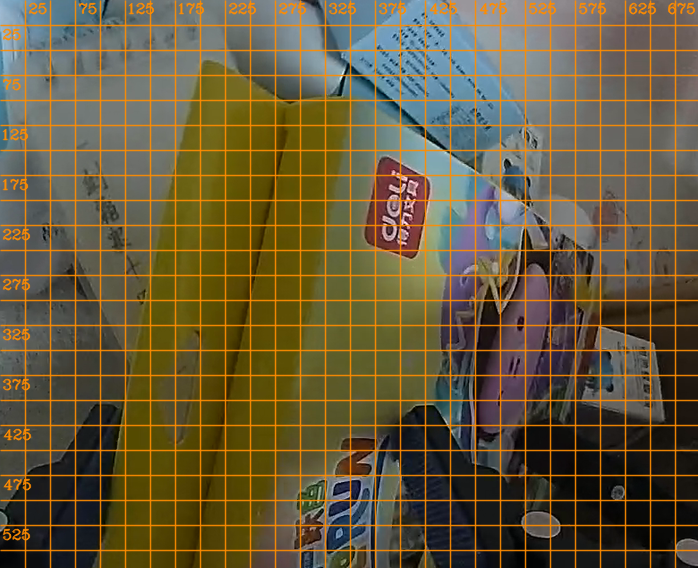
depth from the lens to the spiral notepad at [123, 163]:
14.2 cm
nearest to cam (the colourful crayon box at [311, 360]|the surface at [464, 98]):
the colourful crayon box at [311, 360]
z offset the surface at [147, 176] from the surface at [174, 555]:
4.7 cm
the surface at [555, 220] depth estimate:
31.7 cm
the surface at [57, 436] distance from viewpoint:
16.4 cm
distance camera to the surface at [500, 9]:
33.3 cm
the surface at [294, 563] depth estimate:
10.6 cm
